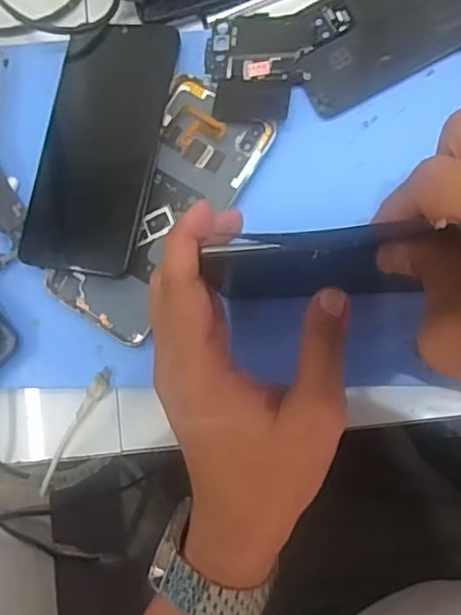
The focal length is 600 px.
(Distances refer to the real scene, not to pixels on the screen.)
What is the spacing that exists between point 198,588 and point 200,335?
12.2cm

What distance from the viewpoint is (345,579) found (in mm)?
469

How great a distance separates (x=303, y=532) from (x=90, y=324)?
26.3 cm

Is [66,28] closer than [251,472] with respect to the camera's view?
No

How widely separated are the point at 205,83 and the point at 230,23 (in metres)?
0.042

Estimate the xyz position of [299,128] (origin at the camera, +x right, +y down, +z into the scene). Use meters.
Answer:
(0.042, -0.105, 0.364)

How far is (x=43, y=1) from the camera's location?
0.431 meters

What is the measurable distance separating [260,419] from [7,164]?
0.816 ft

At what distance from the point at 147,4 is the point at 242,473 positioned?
0.301 meters

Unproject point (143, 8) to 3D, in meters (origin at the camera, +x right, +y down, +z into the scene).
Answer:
(-0.052, -0.185, 0.398)

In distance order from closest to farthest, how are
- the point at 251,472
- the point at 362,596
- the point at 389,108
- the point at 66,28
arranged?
the point at 251,472, the point at 389,108, the point at 66,28, the point at 362,596

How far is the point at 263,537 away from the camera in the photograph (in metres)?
0.272

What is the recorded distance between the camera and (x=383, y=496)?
0.489 meters

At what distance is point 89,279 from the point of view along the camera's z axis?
1.225 feet

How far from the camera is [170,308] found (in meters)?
0.275

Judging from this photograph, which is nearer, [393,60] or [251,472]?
[251,472]

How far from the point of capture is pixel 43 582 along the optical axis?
0.448m

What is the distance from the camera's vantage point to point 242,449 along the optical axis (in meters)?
0.257

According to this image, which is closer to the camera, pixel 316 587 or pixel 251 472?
pixel 251 472

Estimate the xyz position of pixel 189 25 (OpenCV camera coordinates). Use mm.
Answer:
(-24, -174, 394)

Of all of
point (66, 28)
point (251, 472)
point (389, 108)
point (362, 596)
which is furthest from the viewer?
point (362, 596)

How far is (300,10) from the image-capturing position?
37.8 centimetres
